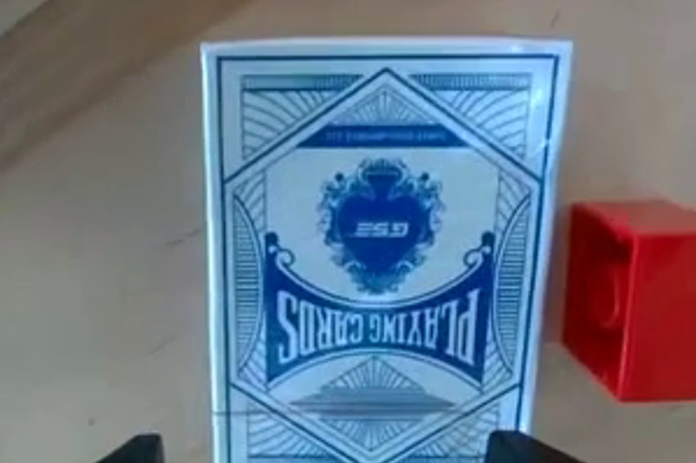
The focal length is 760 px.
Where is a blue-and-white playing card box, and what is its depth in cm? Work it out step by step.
Location: (385, 266)
Edges: (210, 265), (545, 265)
Size in the image = 545 - 210 = 335 px
Actual size ≈ 6.4 cm
Depth = focal length × actual size / size in the image = 760 × 6.4 / 335 = 14.5 cm
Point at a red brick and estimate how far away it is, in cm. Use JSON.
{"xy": [657, 303], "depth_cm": 13.3}
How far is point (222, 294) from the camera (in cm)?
14.7
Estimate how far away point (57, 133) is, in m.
0.158
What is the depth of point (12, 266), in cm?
16.8
